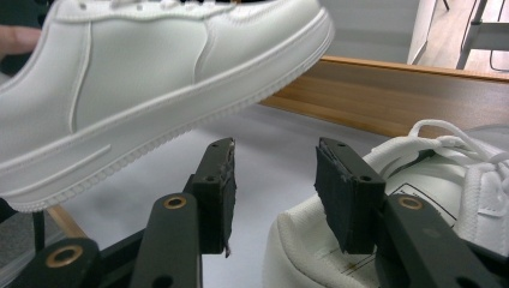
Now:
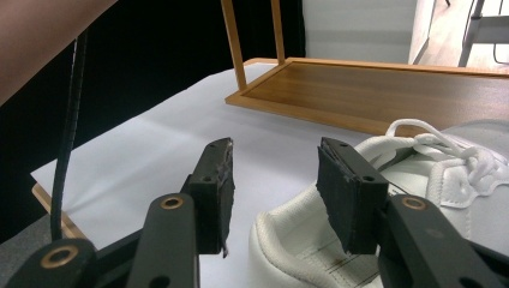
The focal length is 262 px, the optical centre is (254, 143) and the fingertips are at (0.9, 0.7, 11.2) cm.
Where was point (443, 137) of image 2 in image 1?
[469, 140]
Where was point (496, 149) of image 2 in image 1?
out of view
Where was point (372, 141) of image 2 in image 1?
[399, 140]
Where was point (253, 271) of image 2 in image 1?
[273, 271]
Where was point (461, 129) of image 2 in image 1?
[478, 132]
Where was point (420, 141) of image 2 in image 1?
[444, 143]
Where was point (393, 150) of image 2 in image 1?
[416, 151]
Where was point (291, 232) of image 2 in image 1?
[307, 232]
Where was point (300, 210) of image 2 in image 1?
[317, 210]
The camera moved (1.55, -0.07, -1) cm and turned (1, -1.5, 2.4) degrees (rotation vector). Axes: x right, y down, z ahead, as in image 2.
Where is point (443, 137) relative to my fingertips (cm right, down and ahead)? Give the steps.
Same point in image 1: (469, 140)
Lens distortion: small
With the camera's turn undone = (469, 140) rotated by (-1, 1.5, -2.4) degrees = (480, 135)
Shift in x = 480 - 443 = 37 px
Pixels from centre = 480 - 254 = 226 px
Depth = (focal length * move right - pixels from centre * move ahead) / shift = (262 * 1.55 - 226 * (-1)) / 37 = (406.1 - (-226)) / 37 = 632.1 / 37 = 17.1 cm
Right of the camera ~ 12.5 cm
Down from the camera ~ -0.4 cm
Offset = (right, down, depth) - fingertips = (12.5, -0.4, 17.1) - (0.9, 0.7, 11.2) = (11.6, -1.1, 5.9) cm
Between the fingers? no
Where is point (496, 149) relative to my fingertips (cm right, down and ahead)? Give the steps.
Same point in image 1: out of view, so can't triangulate
Depth ~ 19.3 cm
Right of the camera ~ 18.0 cm
Down from the camera ~ 0.4 cm
Offset = (right, down, depth) - fingertips = (18.0, 0.4, 19.3) - (0.9, 0.7, 11.2) = (17.1, -0.3, 8.1) cm
Between the fingers? no
